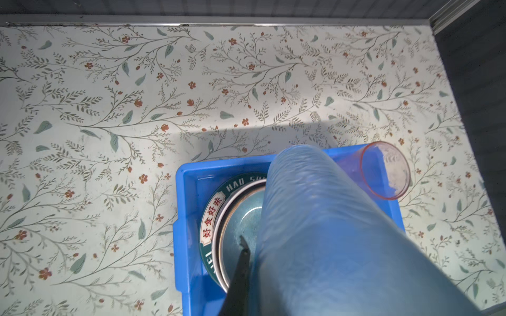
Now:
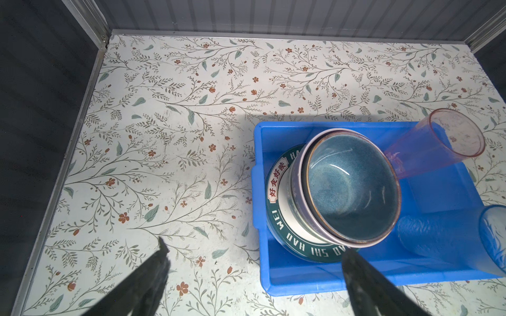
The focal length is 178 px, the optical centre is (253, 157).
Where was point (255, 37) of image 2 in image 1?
[192, 22]
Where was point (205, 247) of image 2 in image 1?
[143, 290]
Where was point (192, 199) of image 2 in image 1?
[124, 242]
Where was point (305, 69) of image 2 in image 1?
[252, 67]
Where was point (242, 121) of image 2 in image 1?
[177, 142]
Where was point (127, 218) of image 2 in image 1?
[49, 273]
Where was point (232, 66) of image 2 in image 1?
[162, 68]
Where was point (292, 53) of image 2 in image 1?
[237, 45]
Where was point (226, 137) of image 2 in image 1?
[159, 164]
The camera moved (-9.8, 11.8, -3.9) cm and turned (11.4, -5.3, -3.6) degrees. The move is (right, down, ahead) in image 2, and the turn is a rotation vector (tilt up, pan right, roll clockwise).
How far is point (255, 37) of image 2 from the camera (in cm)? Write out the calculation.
Match in image 1: (192, 22)
Lens distortion: small, but non-square pixels can throw off triangulation
Depth by eye ≈ 53.0 cm
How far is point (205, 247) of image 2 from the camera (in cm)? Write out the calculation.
Match in image 1: (143, 290)
Lens distortion: small, but non-square pixels can throw off triangulation
Depth by eye ≈ 32.8 cm
